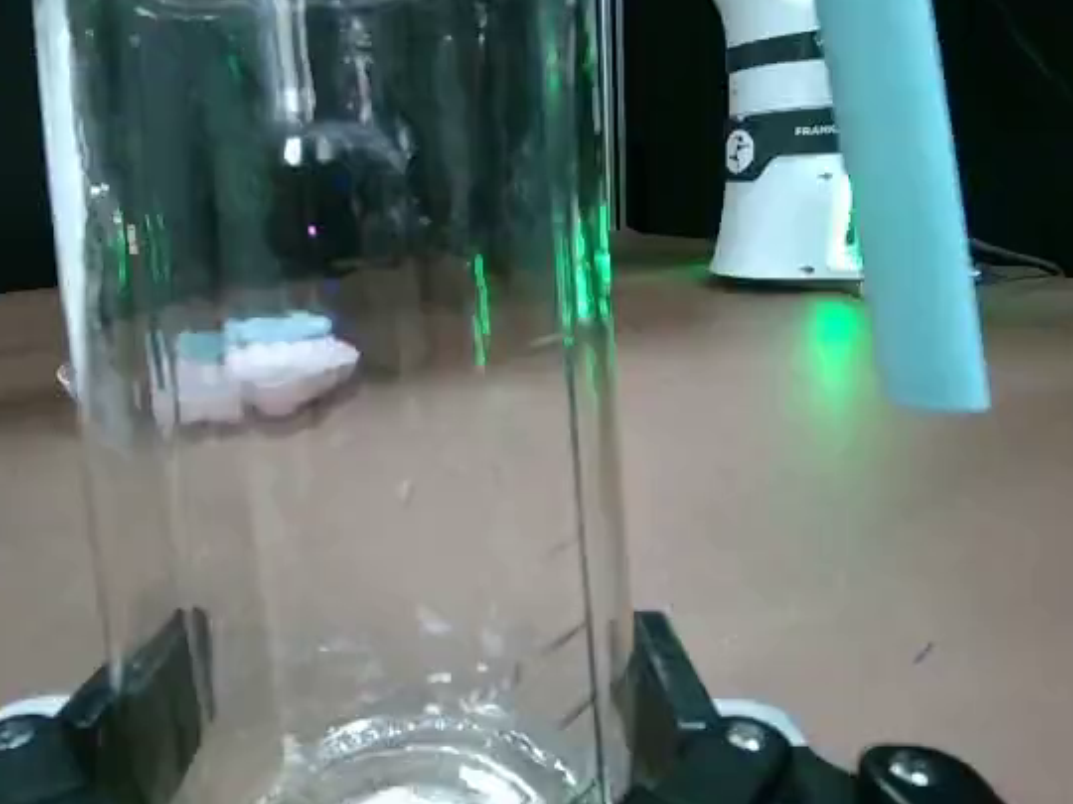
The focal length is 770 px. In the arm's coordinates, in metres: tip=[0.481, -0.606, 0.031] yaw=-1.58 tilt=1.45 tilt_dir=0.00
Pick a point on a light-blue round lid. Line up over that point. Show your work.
Light-blue round lid: at (881, 149)
Spot straight below the gripper: (430, 764)
Gap right in the image ≈ 0.078 m
Gap up in the image ≈ -0.022 m, ignoring height (the point only appears above the landing spot because of the viewpoint)
Image right, in the arm's axes = (cos(yaw), sin(yaw)) = (cos(-1.58), sin(-1.58)) = (-0.009, -1.000)
Image up, in the arm's axes = (-sin(yaw), cos(yaw)) = (1.000, -0.009)
Move = gap right × image right + gap up × image up = 0.078 × (-0.009, -1.000) + (-0.022) × (1.000, -0.009) = (-0.023, -0.078) m
New position = tip + move = (0.481, -0.606) + (-0.023, -0.078) = (0.458, -0.684) m
Length of the move = √((-0.023)² + (-0.078)²) = 0.081 m
Lined up to begin with (within 0.02 m)? 0.081 ≥ 0.02, so no
